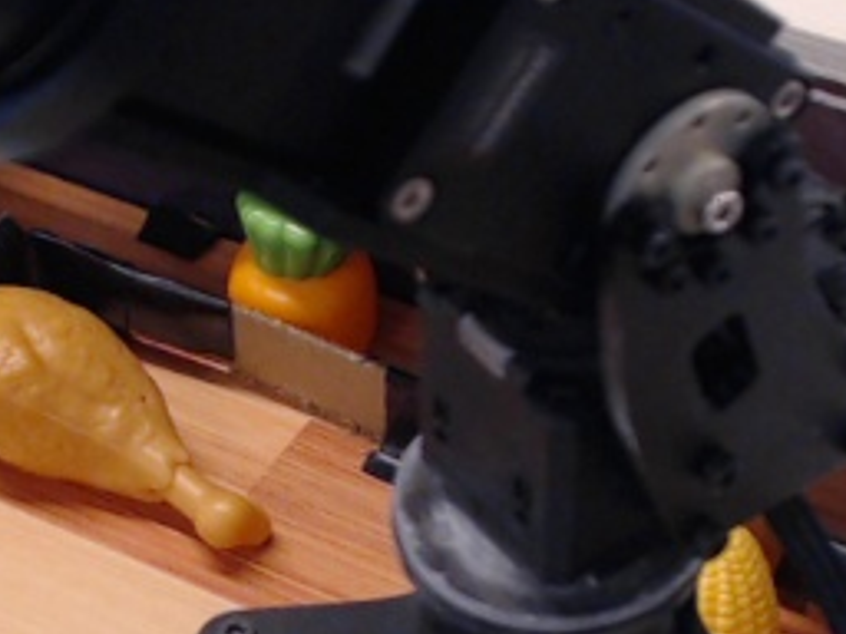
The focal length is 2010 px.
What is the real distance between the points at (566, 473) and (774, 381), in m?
0.024
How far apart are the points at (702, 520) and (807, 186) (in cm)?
4.4
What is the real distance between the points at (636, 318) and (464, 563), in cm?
5.5
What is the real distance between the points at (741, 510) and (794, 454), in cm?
0.9
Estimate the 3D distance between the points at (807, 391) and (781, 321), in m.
0.015
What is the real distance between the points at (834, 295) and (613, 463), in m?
0.032
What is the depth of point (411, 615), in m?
0.294
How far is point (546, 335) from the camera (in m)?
0.218
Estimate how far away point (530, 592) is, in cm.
23.7
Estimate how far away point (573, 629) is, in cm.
23.4
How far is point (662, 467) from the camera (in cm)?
21.3
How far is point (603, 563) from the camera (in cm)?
23.5
